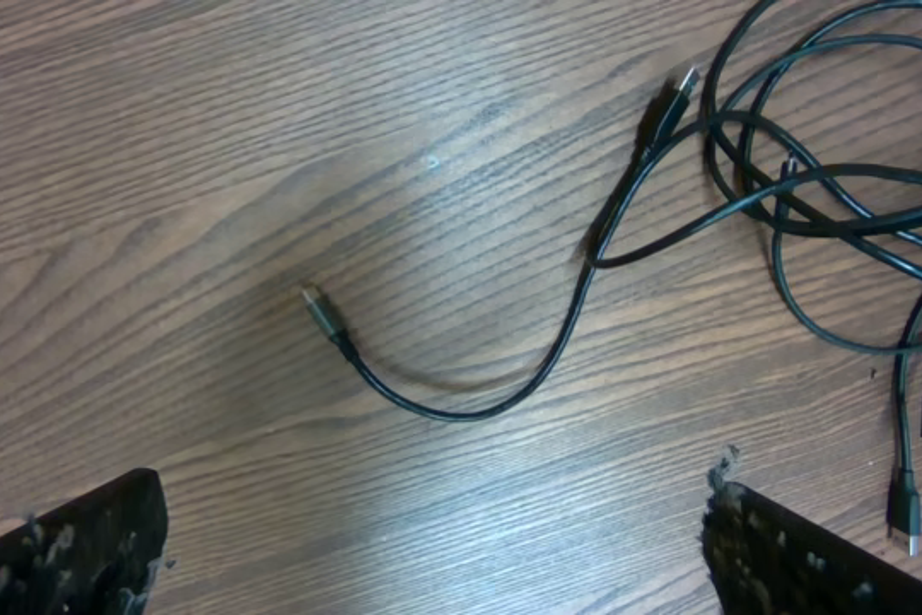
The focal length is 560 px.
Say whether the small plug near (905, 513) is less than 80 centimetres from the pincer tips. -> Yep.
